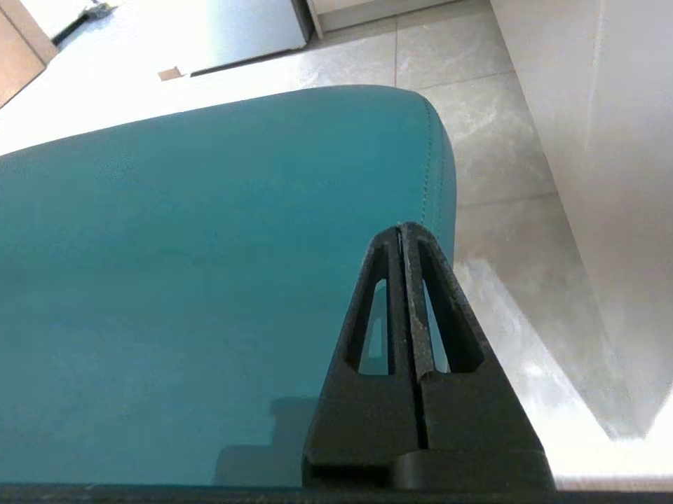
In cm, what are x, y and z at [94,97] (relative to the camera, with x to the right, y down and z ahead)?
(-120.2, -76.9, 231.2)

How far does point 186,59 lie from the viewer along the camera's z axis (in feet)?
7.245

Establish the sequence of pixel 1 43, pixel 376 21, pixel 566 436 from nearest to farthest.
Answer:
pixel 566 436
pixel 376 21
pixel 1 43

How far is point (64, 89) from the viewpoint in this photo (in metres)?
2.506

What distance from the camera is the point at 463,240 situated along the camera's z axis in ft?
3.251

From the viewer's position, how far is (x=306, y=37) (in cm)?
202.3

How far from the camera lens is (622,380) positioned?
2.274ft

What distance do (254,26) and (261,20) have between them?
0.048 metres

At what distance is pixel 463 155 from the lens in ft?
3.903

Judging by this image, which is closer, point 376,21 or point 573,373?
point 573,373

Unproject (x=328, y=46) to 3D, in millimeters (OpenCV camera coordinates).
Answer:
(-32, -874, 1919)

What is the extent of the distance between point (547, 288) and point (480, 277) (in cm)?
13.1

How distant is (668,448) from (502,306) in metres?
0.335

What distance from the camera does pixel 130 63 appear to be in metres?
2.460

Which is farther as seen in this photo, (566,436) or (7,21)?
(7,21)

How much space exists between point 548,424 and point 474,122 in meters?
0.875

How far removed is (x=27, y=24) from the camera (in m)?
2.664

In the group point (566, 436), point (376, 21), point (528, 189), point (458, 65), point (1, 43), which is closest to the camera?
point (566, 436)

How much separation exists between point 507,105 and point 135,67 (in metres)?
1.987

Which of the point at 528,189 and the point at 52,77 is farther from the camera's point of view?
the point at 52,77

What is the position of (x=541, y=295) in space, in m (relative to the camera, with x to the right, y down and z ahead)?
(0.393, 0.084, 0.839)

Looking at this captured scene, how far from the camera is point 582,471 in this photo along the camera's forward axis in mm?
630

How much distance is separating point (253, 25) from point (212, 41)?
228mm
